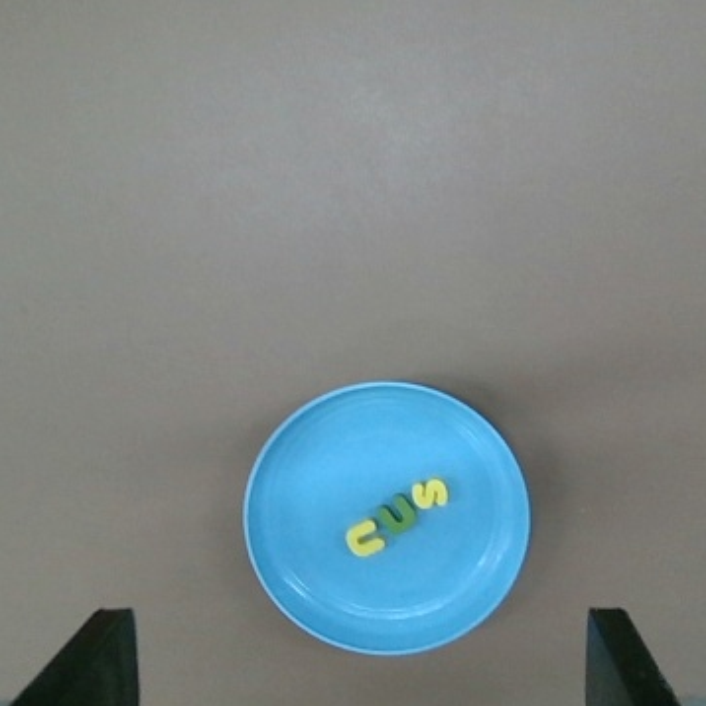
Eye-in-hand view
Query: gripper pushed 30 inches where it points... still short of the blue plate near column 359, row 450?
A. Yes
B. No
Result: B.
Query: sideways move needed to align with the blue plate near column 359, row 450?
A. 1.1 inches right
B. 1.1 inches left
Result: B.
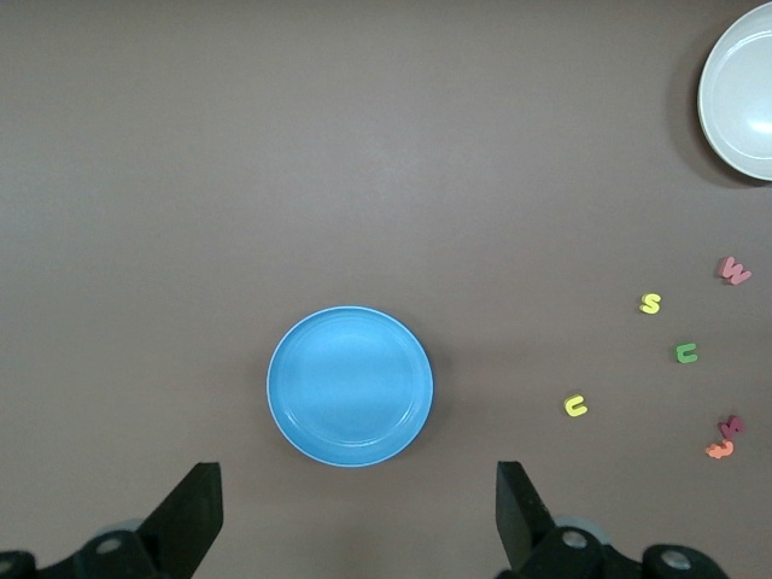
Query: gripper pushed 6 inches where it points... still short of the blue plate near column 350, row 373?
A. Yes
B. No
Result: A.
Query: sideways move needed to align with the blue plate near column 350, row 373?
A. 1.5 inches right
B. 1.5 inches left
Result: B.
